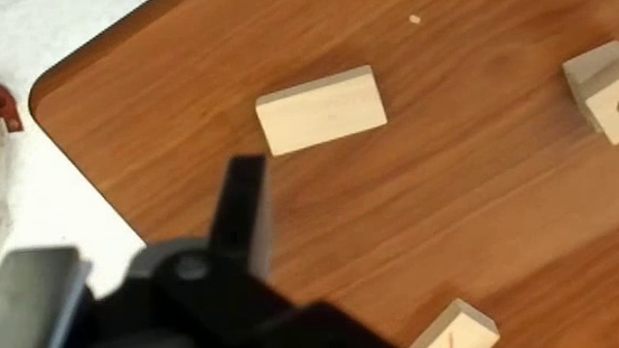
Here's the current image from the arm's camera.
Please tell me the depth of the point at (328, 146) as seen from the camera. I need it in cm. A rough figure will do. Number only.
43
